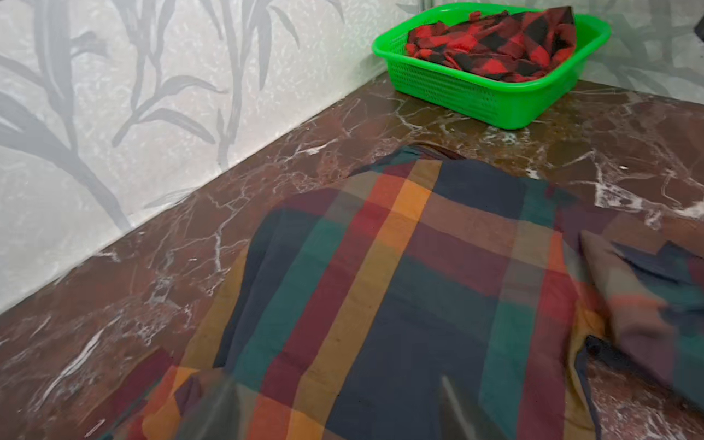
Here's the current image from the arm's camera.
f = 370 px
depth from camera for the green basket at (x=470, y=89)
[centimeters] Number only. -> 60.3
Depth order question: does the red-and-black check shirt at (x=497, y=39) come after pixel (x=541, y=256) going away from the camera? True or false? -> true
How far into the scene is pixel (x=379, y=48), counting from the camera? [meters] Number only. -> 0.735
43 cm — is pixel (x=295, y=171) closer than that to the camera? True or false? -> false
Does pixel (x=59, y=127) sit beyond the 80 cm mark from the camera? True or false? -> false
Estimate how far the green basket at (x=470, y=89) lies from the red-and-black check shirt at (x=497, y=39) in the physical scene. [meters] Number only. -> 0.154
